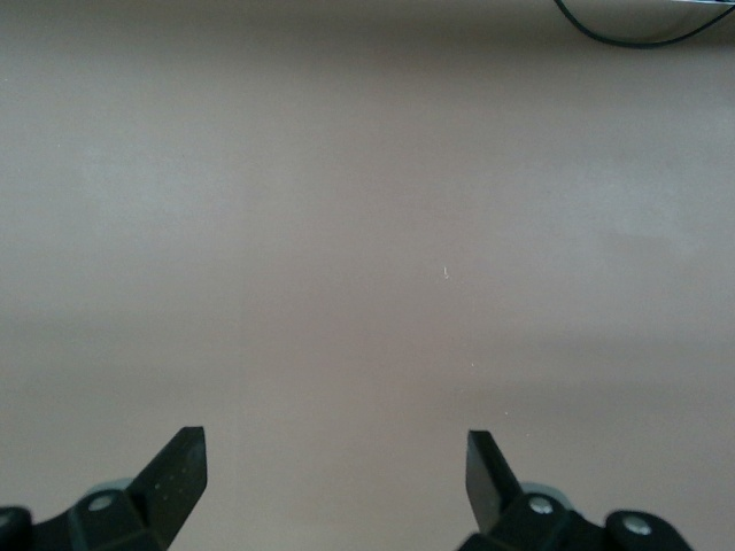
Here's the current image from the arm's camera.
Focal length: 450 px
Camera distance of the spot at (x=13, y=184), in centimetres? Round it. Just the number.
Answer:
55
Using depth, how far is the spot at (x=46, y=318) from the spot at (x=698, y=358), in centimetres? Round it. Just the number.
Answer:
85
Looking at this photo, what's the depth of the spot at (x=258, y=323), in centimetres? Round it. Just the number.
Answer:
57
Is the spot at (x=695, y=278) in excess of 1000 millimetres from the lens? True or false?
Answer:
false
